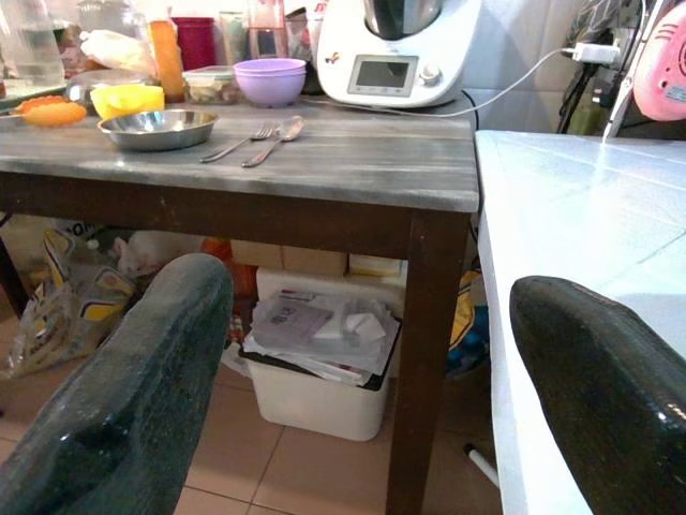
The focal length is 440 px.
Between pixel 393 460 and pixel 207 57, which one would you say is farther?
pixel 207 57

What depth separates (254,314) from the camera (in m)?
1.016

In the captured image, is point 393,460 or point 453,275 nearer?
point 453,275

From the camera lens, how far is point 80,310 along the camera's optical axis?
111.7 cm

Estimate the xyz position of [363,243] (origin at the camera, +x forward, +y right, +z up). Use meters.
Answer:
(0.521, 0.019, 0.014)

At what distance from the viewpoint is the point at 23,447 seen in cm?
5.4

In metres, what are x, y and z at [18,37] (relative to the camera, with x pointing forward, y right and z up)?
(0.938, -0.708, 0.467)

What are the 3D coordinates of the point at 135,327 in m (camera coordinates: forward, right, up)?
(0.069, -0.034, -0.012)

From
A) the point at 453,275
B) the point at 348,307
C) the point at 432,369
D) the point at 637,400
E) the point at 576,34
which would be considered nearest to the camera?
the point at 637,400

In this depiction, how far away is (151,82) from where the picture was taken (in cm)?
84.6

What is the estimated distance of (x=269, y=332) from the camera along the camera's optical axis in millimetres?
942

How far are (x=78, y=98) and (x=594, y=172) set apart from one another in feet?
2.774

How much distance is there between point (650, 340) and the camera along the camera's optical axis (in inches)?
2.71

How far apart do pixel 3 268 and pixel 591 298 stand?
5.161 feet

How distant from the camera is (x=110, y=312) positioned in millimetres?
1158

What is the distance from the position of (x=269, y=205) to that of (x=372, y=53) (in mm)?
448

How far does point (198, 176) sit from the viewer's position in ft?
1.623

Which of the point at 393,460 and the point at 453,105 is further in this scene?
the point at 453,105

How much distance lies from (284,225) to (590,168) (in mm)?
375

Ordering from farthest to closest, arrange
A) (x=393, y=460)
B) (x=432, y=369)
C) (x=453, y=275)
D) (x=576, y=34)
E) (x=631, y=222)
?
(x=576, y=34), (x=393, y=460), (x=432, y=369), (x=453, y=275), (x=631, y=222)

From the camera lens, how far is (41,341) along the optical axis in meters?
1.149

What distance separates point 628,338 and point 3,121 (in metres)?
0.880
